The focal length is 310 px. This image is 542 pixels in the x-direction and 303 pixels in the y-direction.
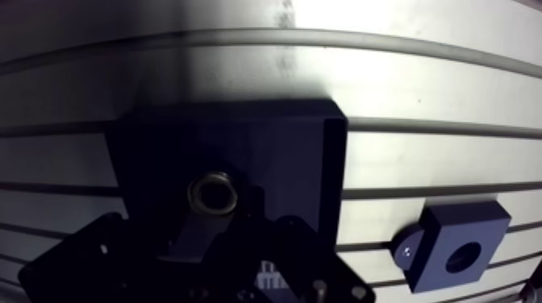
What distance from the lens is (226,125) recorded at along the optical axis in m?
0.173

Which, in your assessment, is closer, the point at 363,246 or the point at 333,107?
the point at 333,107

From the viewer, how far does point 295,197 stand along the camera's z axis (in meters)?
0.194

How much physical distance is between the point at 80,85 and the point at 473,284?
1.300 ft

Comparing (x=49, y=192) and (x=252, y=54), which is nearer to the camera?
(x=252, y=54)

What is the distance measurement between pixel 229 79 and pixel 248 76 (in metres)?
0.011

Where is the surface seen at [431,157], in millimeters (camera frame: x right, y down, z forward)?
(111, -2, 189)

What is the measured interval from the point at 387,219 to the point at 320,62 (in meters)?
0.124

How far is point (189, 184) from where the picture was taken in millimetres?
189

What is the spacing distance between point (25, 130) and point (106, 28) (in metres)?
0.111

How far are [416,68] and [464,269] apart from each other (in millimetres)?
173

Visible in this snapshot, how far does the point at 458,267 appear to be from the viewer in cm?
21.5

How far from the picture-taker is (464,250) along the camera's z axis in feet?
0.710

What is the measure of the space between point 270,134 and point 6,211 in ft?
0.857

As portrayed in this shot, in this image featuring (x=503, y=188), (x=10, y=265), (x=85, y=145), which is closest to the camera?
(x=85, y=145)

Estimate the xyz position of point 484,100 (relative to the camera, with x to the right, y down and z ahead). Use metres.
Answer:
(0.147, -0.040, 0.169)

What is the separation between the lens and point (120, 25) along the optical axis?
0.149 meters

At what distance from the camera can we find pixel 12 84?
16.0 cm

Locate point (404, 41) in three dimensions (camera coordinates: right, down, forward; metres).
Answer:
(0.081, -0.070, 0.160)

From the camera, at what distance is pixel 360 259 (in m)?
0.231

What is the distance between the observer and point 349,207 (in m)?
0.207

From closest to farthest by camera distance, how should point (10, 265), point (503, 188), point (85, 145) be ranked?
point (85, 145), point (503, 188), point (10, 265)

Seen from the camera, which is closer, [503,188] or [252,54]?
[252,54]
